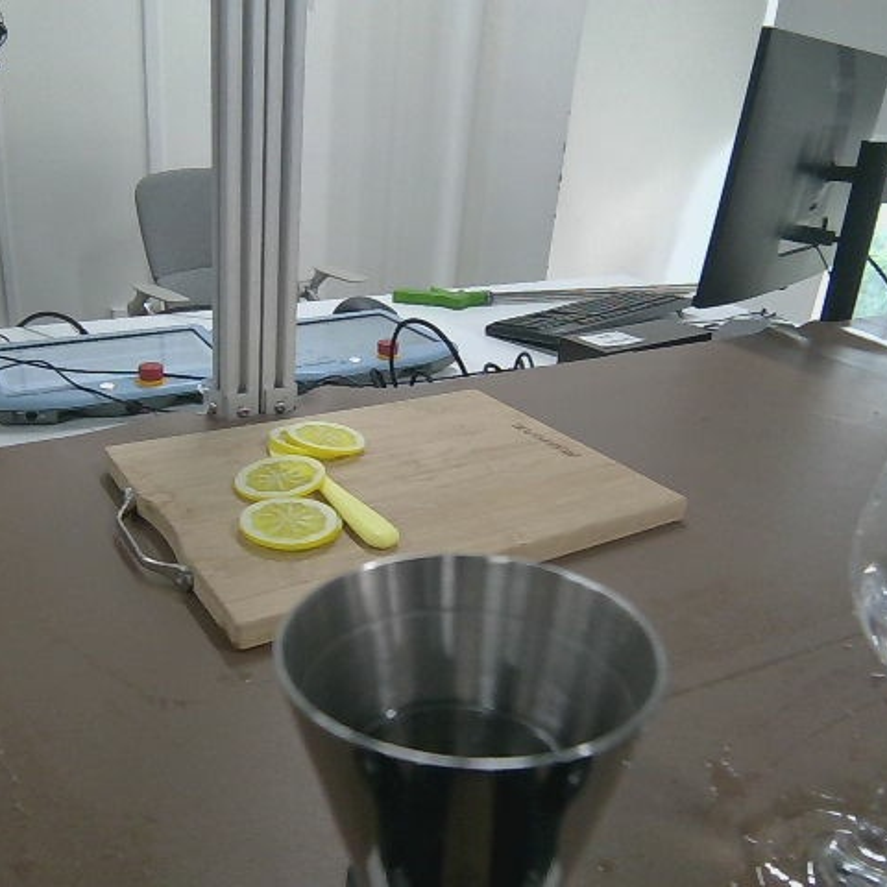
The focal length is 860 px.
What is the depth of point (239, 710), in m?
0.389
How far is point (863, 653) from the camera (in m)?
0.458
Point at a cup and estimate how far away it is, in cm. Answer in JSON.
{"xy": [472, 693], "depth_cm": 21.5}
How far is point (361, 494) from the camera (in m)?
0.557
